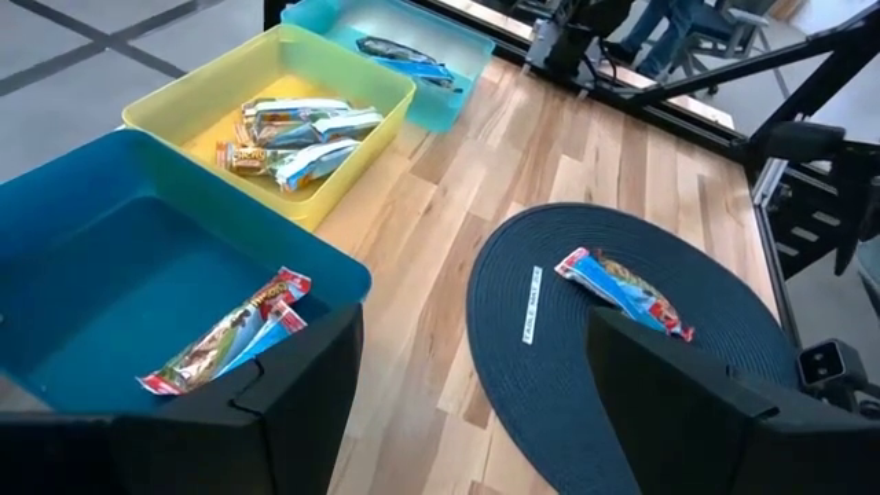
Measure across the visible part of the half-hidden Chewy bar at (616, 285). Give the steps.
Physical span ≈ 15.7 cm
Opposite edges: (567, 256), (693, 332)
Span in pixels = √((693 - 567)² + (332 - 256)²) = 147 px
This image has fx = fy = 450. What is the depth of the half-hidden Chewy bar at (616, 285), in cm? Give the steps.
Depth = focal length · physical span / span in pixels = 450 · 15.7 / 147 = 48.1 cm
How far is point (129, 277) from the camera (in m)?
0.36
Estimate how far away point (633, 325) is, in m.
0.09
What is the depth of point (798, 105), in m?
0.68
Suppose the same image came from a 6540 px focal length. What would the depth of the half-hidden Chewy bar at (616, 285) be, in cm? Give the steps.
Depth = focal length · physical span / span in pixels = 6540 · 15.7 / 147 = 698.5 cm
